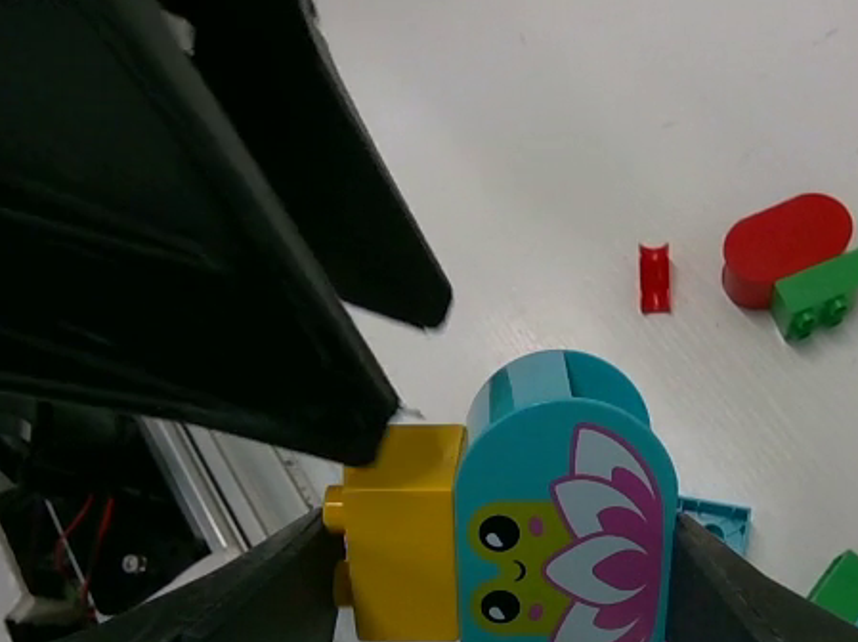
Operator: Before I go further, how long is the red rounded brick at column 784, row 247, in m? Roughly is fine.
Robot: About 0.07 m.
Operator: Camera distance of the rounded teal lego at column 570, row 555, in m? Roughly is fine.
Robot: About 0.13 m.
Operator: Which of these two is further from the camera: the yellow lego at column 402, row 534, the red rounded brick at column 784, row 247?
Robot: The red rounded brick.
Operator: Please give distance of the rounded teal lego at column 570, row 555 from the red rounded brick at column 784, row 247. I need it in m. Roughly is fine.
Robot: About 0.29 m.
